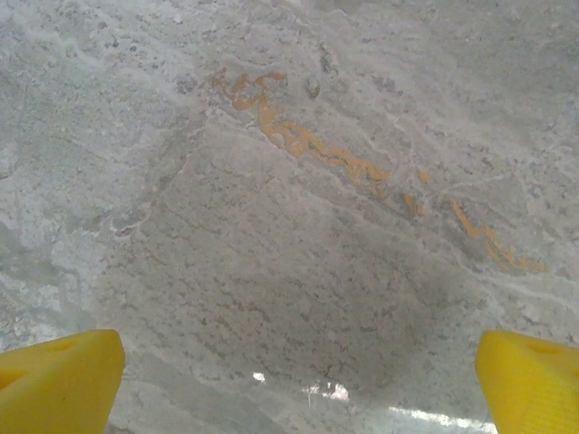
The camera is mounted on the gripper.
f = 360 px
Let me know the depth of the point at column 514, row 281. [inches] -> The point at column 514, row 281 sits about 4.2 in away.
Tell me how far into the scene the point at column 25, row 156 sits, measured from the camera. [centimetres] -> 14.6 cm from the camera.
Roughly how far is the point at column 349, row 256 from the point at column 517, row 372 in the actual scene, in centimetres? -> About 5.5 cm apart.
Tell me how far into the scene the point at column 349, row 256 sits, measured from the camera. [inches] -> The point at column 349, row 256 sits about 4.6 in away.
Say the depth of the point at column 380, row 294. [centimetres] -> I'd say 11.6 cm.
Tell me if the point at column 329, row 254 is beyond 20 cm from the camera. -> no
